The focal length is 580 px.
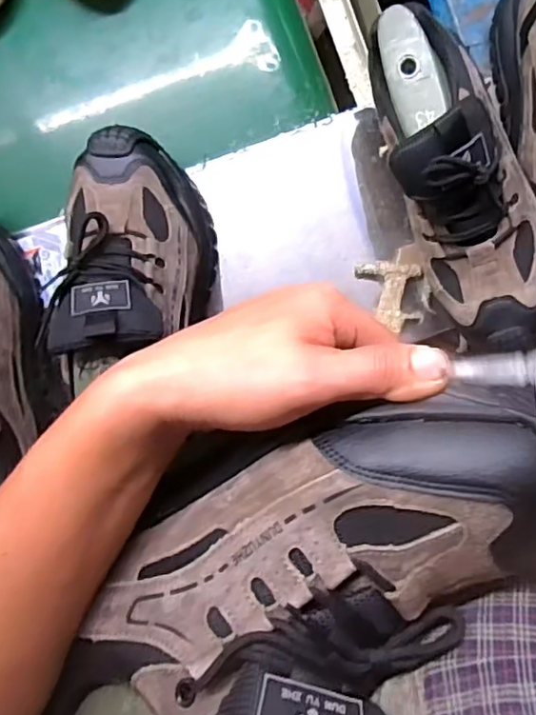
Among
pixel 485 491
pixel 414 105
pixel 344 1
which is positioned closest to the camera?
pixel 485 491

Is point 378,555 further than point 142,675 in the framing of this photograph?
No

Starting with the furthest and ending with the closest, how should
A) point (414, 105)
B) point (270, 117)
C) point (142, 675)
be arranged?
point (270, 117) > point (414, 105) > point (142, 675)

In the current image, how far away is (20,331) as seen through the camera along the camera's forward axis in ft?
1.763

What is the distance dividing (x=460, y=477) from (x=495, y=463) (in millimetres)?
15

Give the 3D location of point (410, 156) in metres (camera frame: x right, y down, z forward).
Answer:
(0.099, -0.139, 0.377)

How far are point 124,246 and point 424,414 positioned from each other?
0.319 m

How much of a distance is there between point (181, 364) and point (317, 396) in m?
0.059

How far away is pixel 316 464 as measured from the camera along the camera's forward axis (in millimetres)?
252

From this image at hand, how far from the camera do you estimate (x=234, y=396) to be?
241 mm

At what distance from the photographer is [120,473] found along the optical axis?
0.262m

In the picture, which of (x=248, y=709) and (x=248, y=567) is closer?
(x=248, y=709)

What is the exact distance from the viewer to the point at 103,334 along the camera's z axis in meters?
0.409

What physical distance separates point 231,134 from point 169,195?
0.369ft

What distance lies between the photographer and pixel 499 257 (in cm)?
43.6

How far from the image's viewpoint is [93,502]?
263 millimetres

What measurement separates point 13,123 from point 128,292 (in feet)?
1.993

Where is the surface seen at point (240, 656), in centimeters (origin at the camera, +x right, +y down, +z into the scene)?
(-0.9, 11.6, 24.7)

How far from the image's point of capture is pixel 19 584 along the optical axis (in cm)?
25.8

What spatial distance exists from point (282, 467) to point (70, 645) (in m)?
0.133

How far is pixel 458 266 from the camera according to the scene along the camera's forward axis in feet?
1.472

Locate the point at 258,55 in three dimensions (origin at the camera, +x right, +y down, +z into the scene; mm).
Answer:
(-10, -300, 543)
